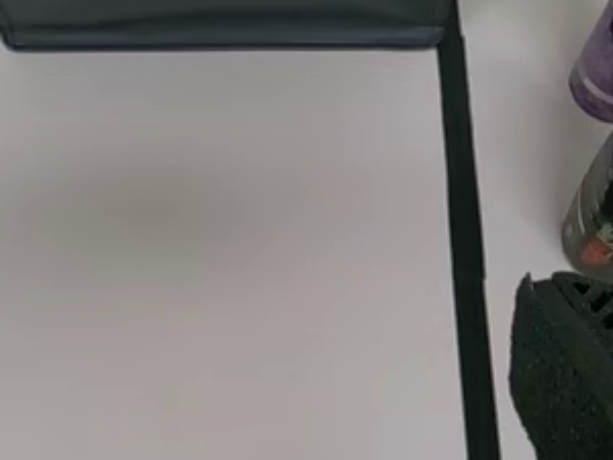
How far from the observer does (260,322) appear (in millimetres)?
455

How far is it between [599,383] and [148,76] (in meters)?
0.474

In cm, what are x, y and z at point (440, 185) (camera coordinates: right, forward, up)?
(8.2, 49.7, 2.8)

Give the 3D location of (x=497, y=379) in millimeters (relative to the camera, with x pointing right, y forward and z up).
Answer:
(106, 445, -83)

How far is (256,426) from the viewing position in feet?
1.409

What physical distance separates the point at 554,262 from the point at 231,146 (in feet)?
0.684

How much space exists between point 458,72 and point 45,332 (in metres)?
0.308

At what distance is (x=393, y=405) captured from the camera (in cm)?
43.7

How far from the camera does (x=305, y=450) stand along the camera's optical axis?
0.424m

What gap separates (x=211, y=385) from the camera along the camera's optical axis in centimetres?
43.8

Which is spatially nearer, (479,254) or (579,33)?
(479,254)

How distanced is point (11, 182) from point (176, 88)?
120 millimetres

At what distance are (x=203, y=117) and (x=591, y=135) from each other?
0.249 meters

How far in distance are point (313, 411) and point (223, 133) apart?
0.185m

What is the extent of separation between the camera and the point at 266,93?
1.717 feet

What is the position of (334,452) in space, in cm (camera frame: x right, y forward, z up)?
(1.5, 42.4, -11.8)

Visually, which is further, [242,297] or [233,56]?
[233,56]

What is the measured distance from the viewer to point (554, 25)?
0.556 m

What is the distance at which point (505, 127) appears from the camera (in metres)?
0.517

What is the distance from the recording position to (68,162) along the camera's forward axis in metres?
0.497
